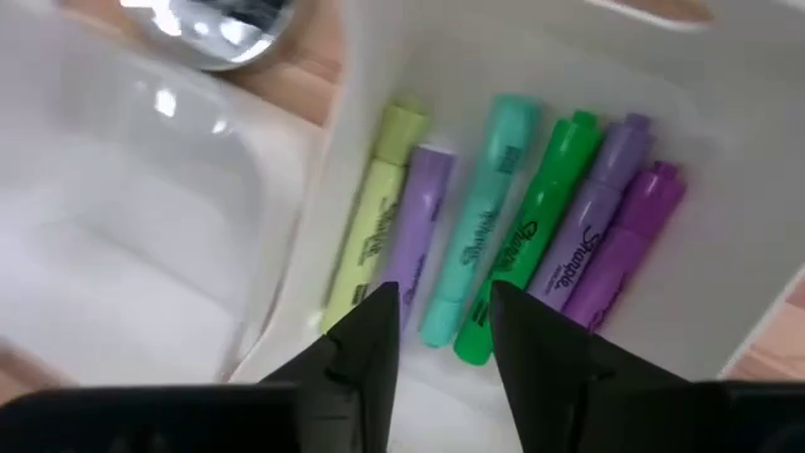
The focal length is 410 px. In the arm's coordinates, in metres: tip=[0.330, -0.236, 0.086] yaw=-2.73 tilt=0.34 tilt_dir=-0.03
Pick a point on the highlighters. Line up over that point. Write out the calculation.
Highlighters: at (530, 224)
Spot straight below the gripper: (484, 237)
Offset right in the image ≈ 0.018 m
Offset up in the image ≈ 0.006 m
Image right, in the arm's axes = (cos(yaw), sin(yaw)) = (cos(-2.73), sin(-2.73)) = (-0.916, -0.400)
Image up, in the arm's axes = (-sin(yaw), cos(yaw)) = (0.400, -0.916)
Move = offset right · image right + offset up · image up = 0.018 · (-0.916, -0.400) + 0.006 · (0.400, -0.916) = (-0.014, -0.013) m
New position = tip + move = (0.330, -0.236) + (-0.014, -0.013) = (0.316, -0.249) m
Distance to move = √((-0.014)² + (-0.013)²) = 0.019 m
Already lined up (within 0.02 m)? 0.019 < 0.02, so yes
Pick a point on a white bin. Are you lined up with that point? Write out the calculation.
White bin: at (138, 215)
Spot straight below the gripper: (484, 237)
Offset right in the image ≈ -0.205 m
Offset up in the image ≈ -0.004 m
Image right, in the arm's axes = (cos(yaw), sin(yaw)) = (cos(-2.73), sin(-2.73)) = (-0.916, -0.400)
Image up, in the arm's axes = (-sin(yaw), cos(yaw)) = (0.400, -0.916)
Move = offset right · image right + offset up · image up = -0.205 · (-0.916, -0.400) + (-0.004) · (0.400, -0.916) = (0.186, 0.086) m
New position = tip + move = (0.330, -0.236) + (0.186, 0.086) = (0.516, -0.150) m
Distance to move = √(0.186² + 0.086²) = 0.205 m
Lined up (within 0.02 m)? 0.205 ≥ 0.02, so no
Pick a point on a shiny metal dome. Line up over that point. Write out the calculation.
Shiny metal dome: at (222, 25)
Spot straight below the gripper: (484, 237)
Offset right in the image ≈ -0.122 m
Offset up in the image ≈ 0.090 m
Image right, in the arm's axes = (cos(yaw), sin(yaw)) = (cos(-2.73), sin(-2.73)) = (-0.916, -0.400)
Image up, in the arm's axes = (-sin(yaw), cos(yaw)) = (0.400, -0.916)
Move = offset right · image right + offset up · image up = -0.122 · (-0.916, -0.400) + 0.090 · (0.400, -0.916) = (0.148, -0.034) m
New position = tip + move = (0.330, -0.236) + (0.148, -0.034) = (0.478, -0.270) m
Distance to move = √(0.148² + (-0.034)²) = 0.152 m
Already lined up (within 0.02 m)? 0.152 ≥ 0.02, so no
